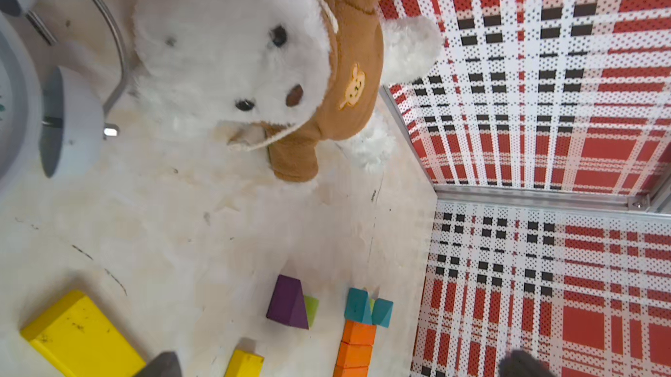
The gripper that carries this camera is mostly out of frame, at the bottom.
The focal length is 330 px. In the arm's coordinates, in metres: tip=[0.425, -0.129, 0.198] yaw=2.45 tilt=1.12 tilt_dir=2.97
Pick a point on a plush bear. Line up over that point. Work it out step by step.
Plush bear: pixel (221, 45)
Going straight down, the gripper lands at: (58, 280)
Error right in the image: about 0.041 m
Error up in the image: about 0.121 m
Image right, in the arm's axes = (cos(yaw), sin(yaw)) = (cos(2.45), sin(2.45)) = (-0.770, 0.638)
Image up, in the arm's axes = (-sin(yaw), cos(yaw)) = (-0.638, -0.770)
Move = error right * image right + error up * image up = 0.041 * (-0.770, 0.638) + 0.121 * (-0.638, -0.770) = (-0.109, -0.067) m
Goal = tip + move = (0.425, -0.129) + (-0.109, -0.067) = (0.316, -0.196) m
Length of the move = sqrt((-0.109)^2 + (-0.067)^2) = 0.128 m
Lined up before the move (within 0.02 m)? 0.128 >= 0.02, so no
